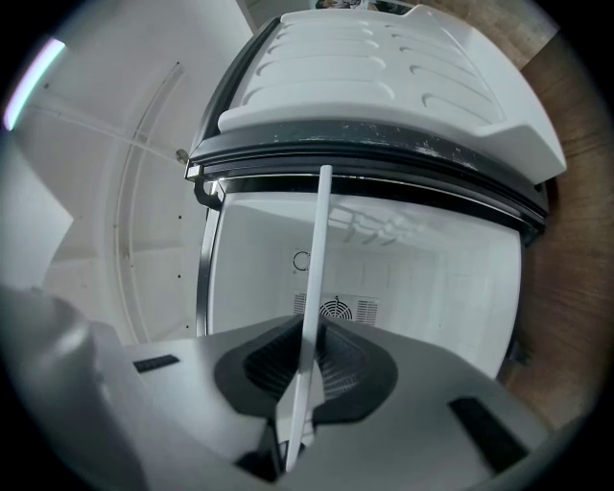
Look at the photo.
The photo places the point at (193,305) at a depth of 236.8 cm.
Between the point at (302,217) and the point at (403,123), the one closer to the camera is the point at (403,123).
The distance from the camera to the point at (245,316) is 19.7 cm.
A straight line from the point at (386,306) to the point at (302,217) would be 29.0 cm long.
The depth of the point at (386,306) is 30.3 cm.
